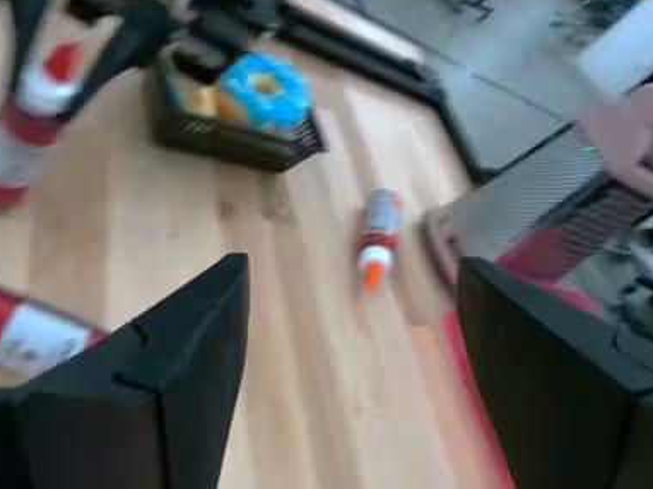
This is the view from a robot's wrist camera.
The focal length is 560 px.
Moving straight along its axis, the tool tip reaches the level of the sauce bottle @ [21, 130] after 7.5 in.
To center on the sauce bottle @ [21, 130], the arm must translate left.
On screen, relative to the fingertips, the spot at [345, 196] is higher.
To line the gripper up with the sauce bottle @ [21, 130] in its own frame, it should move 6.4 in left and 0.8 in down.
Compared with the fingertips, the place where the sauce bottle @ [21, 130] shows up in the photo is higher.
